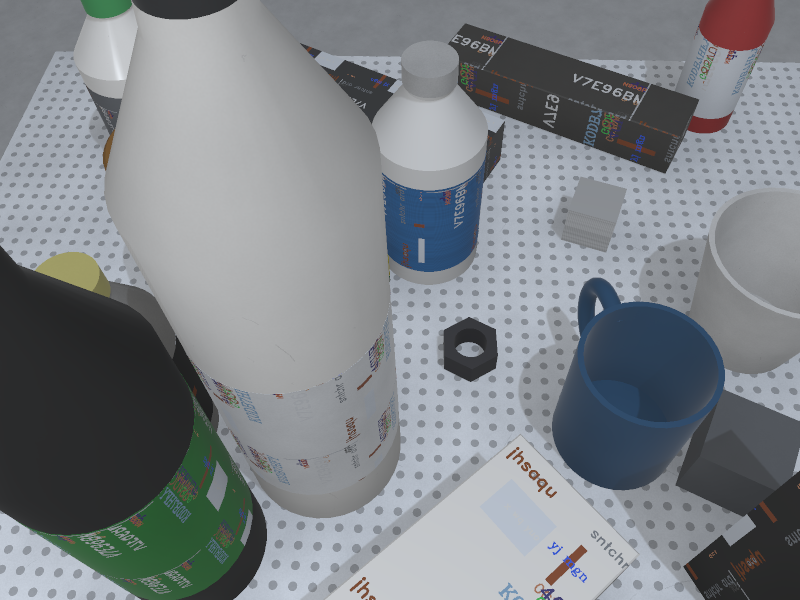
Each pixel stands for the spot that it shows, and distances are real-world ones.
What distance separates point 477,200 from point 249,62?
270 millimetres

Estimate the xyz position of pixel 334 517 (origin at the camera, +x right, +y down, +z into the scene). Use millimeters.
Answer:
(-36, 121, 400)

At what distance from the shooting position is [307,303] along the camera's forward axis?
0.228m

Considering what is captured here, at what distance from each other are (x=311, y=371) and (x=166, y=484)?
6.5 cm

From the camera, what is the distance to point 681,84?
1.781 ft

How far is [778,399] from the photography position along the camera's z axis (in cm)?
43.2

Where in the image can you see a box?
(573, 97)

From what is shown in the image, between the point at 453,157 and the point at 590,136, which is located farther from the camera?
the point at 590,136

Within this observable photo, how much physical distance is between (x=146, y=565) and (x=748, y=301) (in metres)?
0.315

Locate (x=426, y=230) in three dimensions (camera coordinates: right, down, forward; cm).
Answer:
(1.6, -4.2, 43.7)

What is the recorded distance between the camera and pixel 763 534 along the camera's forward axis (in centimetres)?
29.9

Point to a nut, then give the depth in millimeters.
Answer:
(473,335), 452 millimeters

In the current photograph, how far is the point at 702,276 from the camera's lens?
1.361 ft

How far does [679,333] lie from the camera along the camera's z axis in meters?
0.374

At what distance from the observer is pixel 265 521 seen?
40.0cm

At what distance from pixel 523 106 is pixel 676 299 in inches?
7.51

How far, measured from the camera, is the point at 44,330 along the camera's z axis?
201mm

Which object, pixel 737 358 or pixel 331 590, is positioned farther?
pixel 737 358

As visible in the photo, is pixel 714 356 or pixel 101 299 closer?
pixel 101 299
